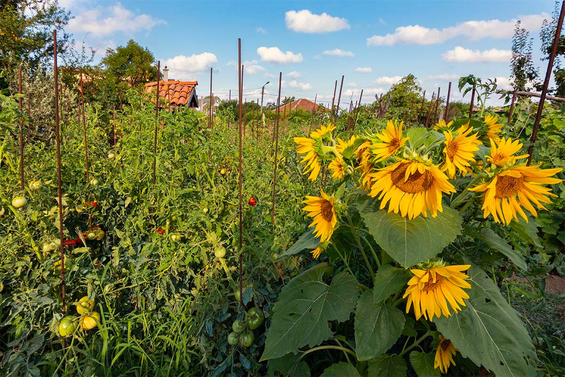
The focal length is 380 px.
The sunflower at (516, 192) — depth? (in m) -> Estimated at 0.660 m.
what's the real distance the sunflower center disc at (412, 180) to the large heart-shaped leaf at (412, 234)
(in m) -> Straight line: 0.093 m.
Find the depth of the leaf with holes at (308, 310). (in m) -> It's roughly 0.805 m from the lens.
Order pixel (319, 290) and pixel (451, 287) by distance to the camera: which is closest? -> Pixel (451, 287), I think.
Depth reading at the large heart-shaped leaf at (412, 234)? (in m) -> About 0.658 m from the camera.
what depth is the sunflower center disc at (412, 180) at
(in m) -> Maybe 0.659 m.
Give me the range from the camera to pixel (280, 311). (in m) -> Pixel (280, 311) sits about 0.817 m away.
How far off is pixel (458, 288) from whoever took this picture? (in m) -> 0.671 m or so.
